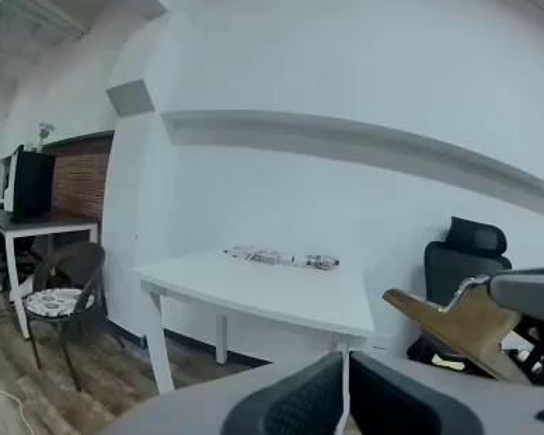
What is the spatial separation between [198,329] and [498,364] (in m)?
1.58

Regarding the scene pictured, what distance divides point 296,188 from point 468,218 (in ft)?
3.20

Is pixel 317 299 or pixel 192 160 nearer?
pixel 317 299

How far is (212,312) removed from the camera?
0.61 meters

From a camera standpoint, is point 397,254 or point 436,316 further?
point 397,254

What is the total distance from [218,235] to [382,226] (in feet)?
3.09

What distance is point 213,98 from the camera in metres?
1.15

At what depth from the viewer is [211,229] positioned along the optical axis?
1.32m

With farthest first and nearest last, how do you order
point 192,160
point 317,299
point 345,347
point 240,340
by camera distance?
point 192,160
point 240,340
point 317,299
point 345,347

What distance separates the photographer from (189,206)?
1380 mm

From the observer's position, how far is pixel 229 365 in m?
1.24

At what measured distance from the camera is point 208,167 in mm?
1337

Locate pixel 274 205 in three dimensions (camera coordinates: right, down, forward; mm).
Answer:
(10, -66, 1188)

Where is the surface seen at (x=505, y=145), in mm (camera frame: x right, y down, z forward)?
(1109, -425, 625)

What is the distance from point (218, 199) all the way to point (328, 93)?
2.748ft

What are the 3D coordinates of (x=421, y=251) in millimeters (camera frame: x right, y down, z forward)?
(771, 170, 908)

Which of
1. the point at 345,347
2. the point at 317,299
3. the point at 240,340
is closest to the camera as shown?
the point at 345,347

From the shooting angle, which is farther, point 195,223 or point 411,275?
point 195,223

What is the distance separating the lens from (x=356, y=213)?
103.4cm

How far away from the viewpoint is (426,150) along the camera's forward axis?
908mm

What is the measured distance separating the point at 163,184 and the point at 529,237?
2.34 meters

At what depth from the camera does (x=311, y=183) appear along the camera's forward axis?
1.12 m

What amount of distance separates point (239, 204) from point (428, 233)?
1067mm
